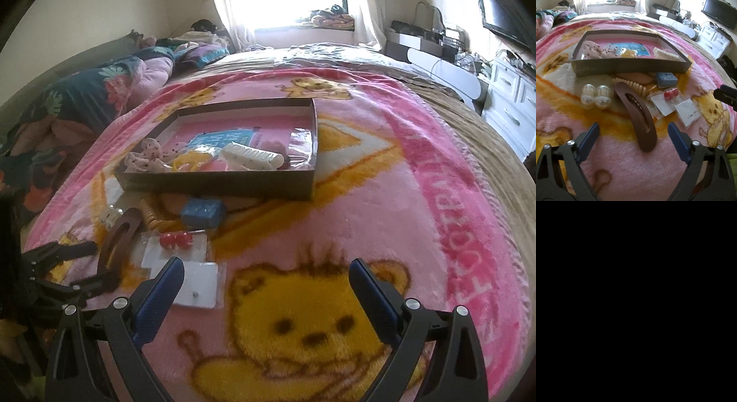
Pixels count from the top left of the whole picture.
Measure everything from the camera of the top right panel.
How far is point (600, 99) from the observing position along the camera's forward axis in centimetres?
12.3

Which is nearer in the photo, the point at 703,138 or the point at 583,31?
the point at 703,138

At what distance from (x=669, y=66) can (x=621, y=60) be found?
0.396ft

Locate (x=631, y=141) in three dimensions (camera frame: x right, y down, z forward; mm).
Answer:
(-6, 52, 114)

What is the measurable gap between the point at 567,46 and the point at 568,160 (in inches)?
14.50

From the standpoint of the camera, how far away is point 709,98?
212 mm

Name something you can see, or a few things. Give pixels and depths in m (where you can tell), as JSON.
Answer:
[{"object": "small blue box", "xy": [666, 78], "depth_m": 0.178}, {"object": "beige spiral hair tie", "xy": [631, 85]}, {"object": "white stud card", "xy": [688, 112], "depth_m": 0.146}, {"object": "shallow dark box", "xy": [631, 67], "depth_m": 0.187}, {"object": "wall television", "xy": [721, 13]}, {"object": "white dresser", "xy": [713, 40]}]

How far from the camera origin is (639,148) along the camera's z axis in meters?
0.109

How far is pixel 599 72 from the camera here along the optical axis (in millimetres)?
173

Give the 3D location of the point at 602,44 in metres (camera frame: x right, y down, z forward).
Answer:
(-0.111, -0.184, 0.259)

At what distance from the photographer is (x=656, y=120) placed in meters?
0.140

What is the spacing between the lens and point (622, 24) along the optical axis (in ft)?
1.527

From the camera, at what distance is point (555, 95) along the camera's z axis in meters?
0.128

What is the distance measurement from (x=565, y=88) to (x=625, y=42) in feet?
0.803

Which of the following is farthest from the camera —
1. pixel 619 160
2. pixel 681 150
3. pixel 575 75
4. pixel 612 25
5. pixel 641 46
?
pixel 612 25

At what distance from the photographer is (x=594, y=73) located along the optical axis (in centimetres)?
17.1

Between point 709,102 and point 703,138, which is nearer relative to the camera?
point 703,138

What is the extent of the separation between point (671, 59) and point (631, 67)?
0.111 metres
